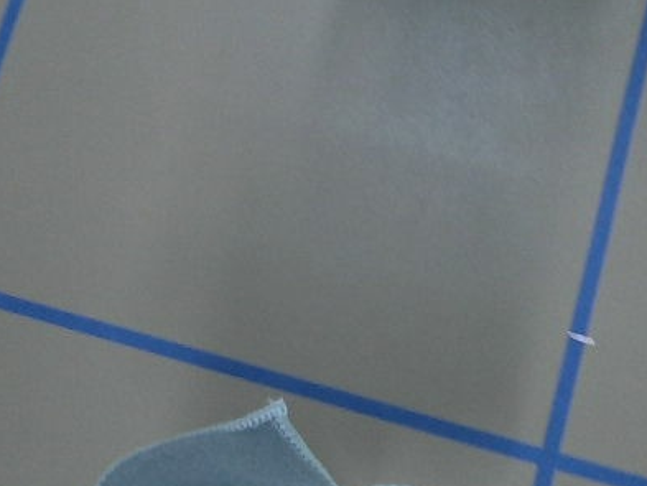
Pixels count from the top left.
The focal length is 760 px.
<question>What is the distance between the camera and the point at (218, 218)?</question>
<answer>About 448 millimeters.</answer>
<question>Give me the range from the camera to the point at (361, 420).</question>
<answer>About 427 millimeters.</answer>
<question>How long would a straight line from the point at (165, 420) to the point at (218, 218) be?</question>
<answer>About 122 millimeters.</answer>
